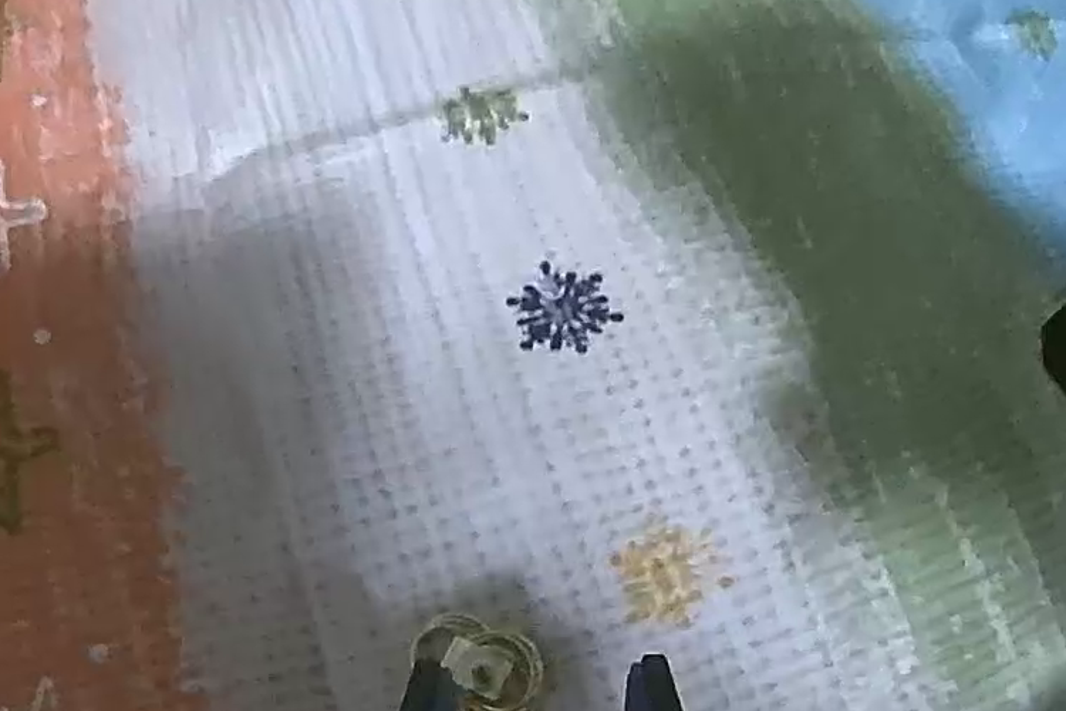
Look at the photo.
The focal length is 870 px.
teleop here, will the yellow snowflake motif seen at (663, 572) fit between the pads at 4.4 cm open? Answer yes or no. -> Yes
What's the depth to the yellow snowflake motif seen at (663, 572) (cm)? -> 16.8 cm
